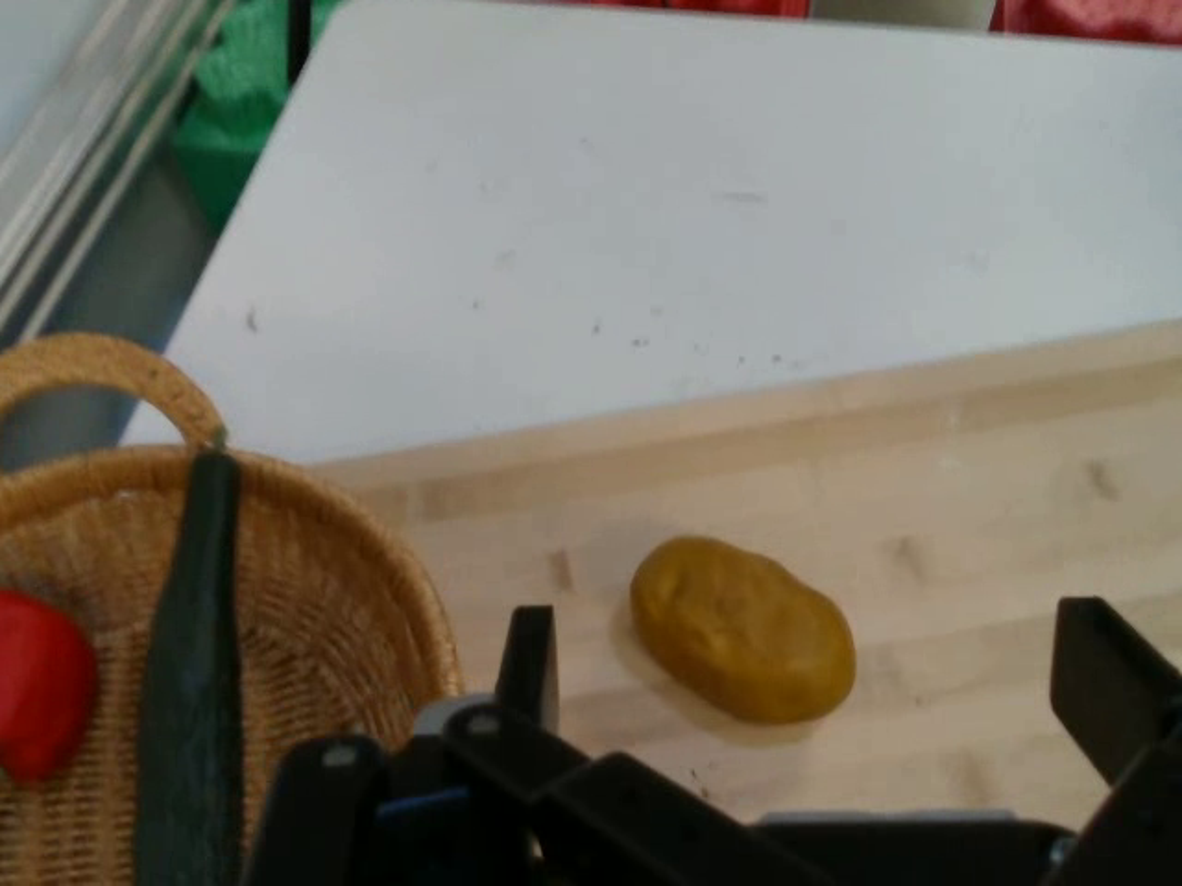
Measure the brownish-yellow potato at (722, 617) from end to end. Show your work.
True size ~ 9.2 cm
Endpoints: (642, 562), (841, 700)
Size in the image = sqrt((841 - 642)**2 + (700 - 562)**2) = 242 px
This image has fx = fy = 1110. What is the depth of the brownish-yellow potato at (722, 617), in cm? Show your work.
Distance from the camera = focal length * true size / size in the image = 1110 * 9.2 / 242 = 42.2 cm
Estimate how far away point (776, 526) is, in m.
0.509
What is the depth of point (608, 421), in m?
0.546
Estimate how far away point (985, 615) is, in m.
0.479
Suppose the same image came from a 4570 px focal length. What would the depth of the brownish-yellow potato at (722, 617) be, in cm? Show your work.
Distance from the camera = focal length * true size / size in the image = 4570 * 9.2 / 242 = 173.7 cm
